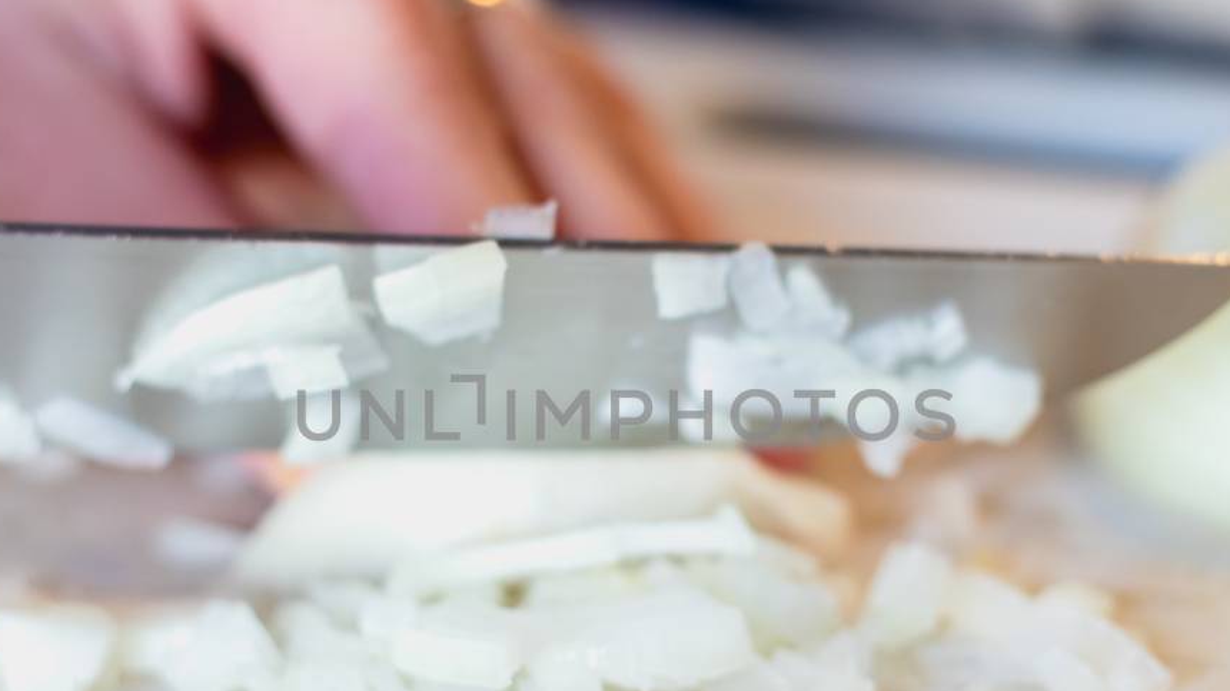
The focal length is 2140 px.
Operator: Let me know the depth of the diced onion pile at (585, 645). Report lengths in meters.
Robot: 0.224 m
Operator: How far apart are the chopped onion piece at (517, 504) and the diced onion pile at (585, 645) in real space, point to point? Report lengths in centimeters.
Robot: 2.5 cm
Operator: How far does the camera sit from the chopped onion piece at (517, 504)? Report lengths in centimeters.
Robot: 24.3 cm
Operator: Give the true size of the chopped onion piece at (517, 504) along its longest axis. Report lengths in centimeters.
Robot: 6.7 cm
